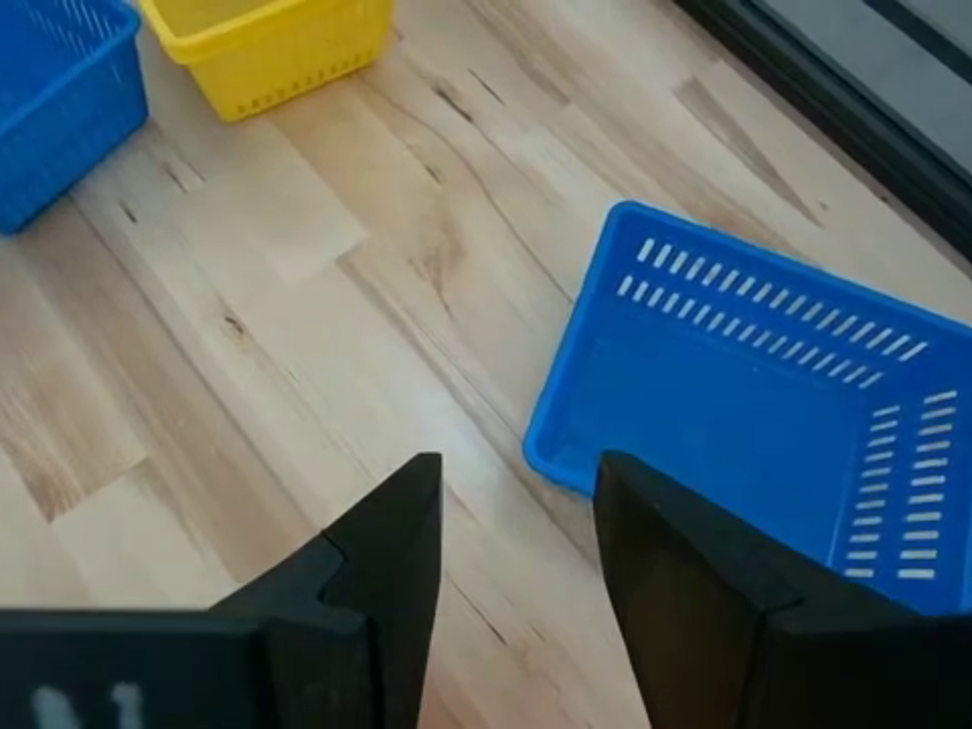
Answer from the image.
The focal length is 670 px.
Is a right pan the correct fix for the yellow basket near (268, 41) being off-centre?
No
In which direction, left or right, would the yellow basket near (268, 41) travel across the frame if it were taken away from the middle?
Left
